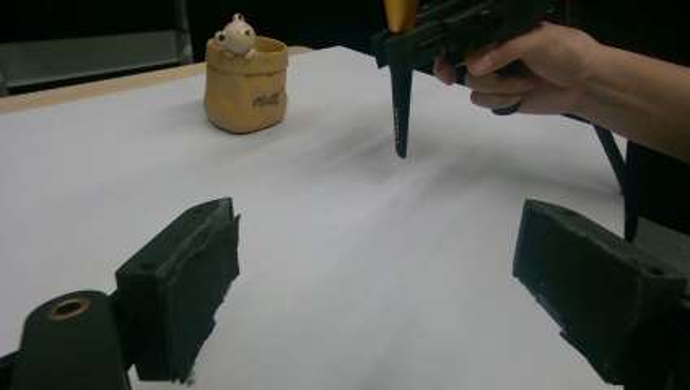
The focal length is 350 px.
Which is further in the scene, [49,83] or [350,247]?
[49,83]

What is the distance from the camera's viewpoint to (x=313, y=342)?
0.186 m

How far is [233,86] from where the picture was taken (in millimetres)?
326

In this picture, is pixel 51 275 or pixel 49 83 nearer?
pixel 51 275

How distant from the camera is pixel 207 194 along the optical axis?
27.2 centimetres

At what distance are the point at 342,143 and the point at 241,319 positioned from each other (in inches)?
8.68

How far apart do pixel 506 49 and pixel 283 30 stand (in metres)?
1.337

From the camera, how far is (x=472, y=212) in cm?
30.3

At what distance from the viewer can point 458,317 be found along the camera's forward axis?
0.212 metres

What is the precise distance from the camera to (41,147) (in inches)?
11.47

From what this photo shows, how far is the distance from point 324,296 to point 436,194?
0.154 metres

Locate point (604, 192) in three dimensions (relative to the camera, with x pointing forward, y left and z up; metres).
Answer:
(0.366, -0.271, 0.003)

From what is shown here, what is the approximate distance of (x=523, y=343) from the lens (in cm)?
20.4

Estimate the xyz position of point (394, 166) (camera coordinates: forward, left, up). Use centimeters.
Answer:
(34.6, -4.8, 2.8)

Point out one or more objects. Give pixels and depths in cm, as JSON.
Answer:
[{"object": "tan pot", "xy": [244, 88], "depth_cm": 32.7}]

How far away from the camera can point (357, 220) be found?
272mm

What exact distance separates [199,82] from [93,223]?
10.65 inches

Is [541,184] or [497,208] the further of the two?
[541,184]
